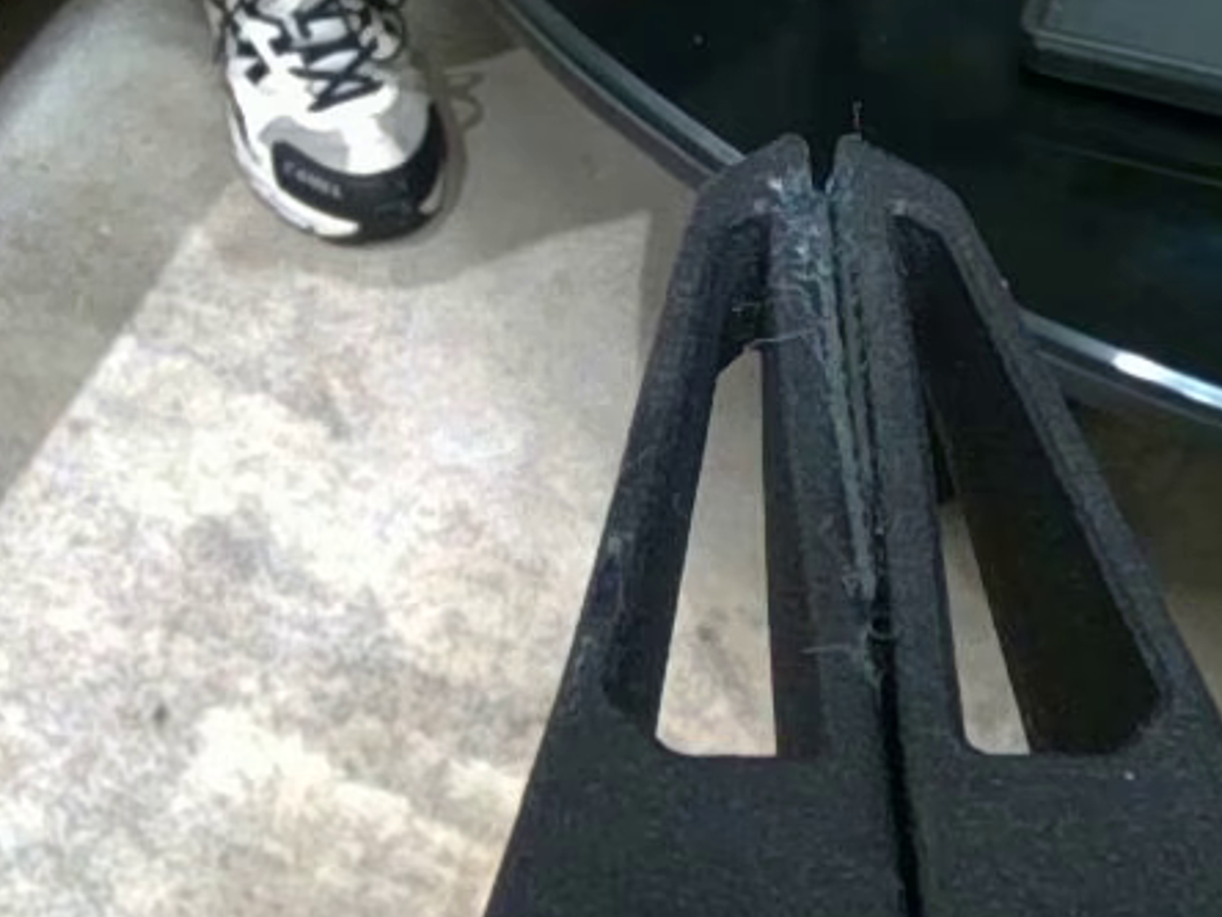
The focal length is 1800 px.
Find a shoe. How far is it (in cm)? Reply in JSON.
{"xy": [328, 97], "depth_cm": 98.5}
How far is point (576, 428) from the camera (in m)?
0.974
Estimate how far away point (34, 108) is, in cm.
113.1
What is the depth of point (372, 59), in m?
0.990
